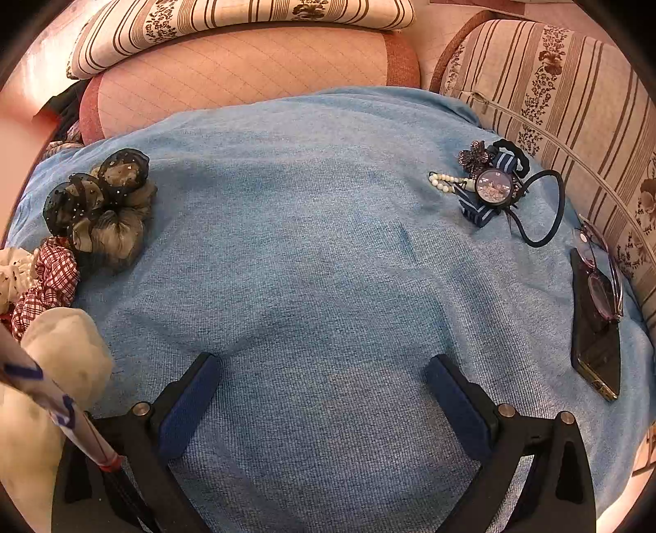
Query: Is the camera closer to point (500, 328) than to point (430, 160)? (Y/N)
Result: Y
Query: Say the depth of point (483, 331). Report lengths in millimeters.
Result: 108
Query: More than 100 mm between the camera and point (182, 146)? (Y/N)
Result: Y
